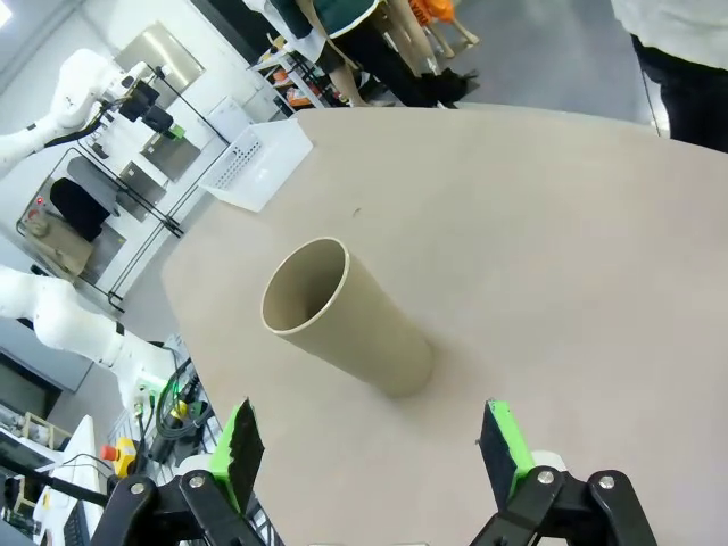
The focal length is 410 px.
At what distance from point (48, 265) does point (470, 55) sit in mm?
3911

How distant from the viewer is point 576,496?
0.273ft

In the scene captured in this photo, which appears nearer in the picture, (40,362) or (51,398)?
(40,362)

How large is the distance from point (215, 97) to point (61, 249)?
6.767 ft

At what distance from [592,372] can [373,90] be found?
3077 millimetres

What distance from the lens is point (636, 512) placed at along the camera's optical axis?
69mm

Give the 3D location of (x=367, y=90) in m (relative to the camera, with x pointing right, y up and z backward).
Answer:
(0.009, 1.505, -2.903)

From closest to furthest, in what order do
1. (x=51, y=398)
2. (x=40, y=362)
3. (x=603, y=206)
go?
(x=603, y=206) → (x=40, y=362) → (x=51, y=398)

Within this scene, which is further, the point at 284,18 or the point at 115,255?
the point at 115,255

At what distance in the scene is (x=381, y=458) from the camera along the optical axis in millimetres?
361

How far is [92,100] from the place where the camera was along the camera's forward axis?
68.3 centimetres

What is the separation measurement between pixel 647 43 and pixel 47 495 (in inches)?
76.64

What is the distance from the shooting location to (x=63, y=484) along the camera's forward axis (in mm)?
492

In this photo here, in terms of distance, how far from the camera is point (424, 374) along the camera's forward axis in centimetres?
37.6

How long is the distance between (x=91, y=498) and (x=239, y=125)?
3905 millimetres

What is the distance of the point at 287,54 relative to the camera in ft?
8.507

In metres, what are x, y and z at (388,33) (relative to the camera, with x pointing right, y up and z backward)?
(0.121, 1.420, -2.003)

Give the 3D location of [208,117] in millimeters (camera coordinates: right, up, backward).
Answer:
(-1541, 1661, -3594)

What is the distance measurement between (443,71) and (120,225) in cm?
316.2

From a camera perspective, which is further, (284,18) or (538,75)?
(538,75)

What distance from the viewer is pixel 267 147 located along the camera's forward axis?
1.023 m

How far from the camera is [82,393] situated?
3240 millimetres

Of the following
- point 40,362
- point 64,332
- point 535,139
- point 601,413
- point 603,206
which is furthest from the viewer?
point 40,362
